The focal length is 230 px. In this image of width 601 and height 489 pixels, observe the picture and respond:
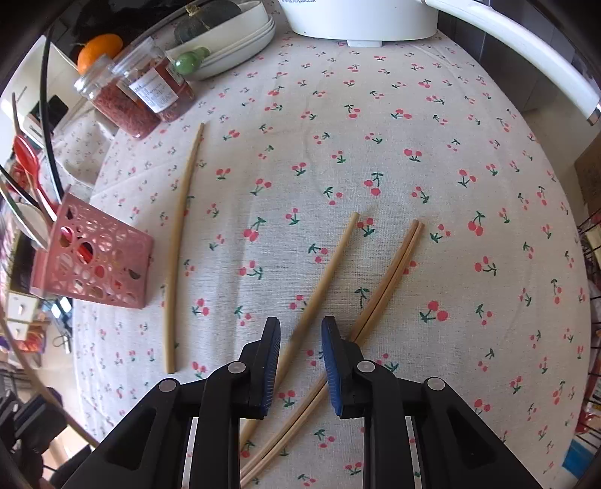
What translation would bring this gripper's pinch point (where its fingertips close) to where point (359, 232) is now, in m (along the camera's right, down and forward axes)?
(0.034, -0.056, 0.007)

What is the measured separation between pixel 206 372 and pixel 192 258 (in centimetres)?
8.4

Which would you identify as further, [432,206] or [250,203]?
[250,203]

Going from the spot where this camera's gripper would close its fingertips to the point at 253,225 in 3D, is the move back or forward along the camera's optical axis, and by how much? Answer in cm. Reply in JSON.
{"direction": "forward", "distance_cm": 2.5}

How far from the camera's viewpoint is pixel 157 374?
14.8 centimetres

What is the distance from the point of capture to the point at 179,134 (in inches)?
8.10

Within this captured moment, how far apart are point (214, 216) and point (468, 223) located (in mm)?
180

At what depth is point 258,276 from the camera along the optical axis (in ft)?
0.476

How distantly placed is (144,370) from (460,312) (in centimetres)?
24.2

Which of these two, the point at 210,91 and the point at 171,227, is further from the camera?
the point at 210,91

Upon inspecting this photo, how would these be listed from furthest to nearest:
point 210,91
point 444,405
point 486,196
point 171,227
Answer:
1. point 210,91
2. point 171,227
3. point 486,196
4. point 444,405

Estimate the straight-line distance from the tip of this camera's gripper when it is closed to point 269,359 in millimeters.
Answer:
46

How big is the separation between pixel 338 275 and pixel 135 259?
16.5 centimetres

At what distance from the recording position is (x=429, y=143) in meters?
0.137

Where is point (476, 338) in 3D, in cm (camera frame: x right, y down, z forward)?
(10.2, 4.3, 10.3)

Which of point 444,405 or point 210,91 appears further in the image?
point 210,91

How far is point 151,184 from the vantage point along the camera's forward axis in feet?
0.646

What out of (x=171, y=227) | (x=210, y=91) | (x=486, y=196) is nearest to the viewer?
(x=486, y=196)

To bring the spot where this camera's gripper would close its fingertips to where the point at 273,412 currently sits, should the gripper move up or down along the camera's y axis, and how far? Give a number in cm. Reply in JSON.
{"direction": "down", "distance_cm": 5.5}

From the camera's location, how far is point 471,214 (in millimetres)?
119

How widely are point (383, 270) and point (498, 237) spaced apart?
8.6 centimetres

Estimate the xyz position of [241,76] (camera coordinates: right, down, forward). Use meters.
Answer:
(-0.074, -0.232, 0.208)

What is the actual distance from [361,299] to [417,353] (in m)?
0.045

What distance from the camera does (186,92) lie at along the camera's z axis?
200 mm

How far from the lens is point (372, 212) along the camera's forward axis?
0.137 metres

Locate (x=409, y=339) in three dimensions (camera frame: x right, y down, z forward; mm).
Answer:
(60, 41, 114)

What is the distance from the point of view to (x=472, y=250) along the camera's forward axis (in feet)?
0.377
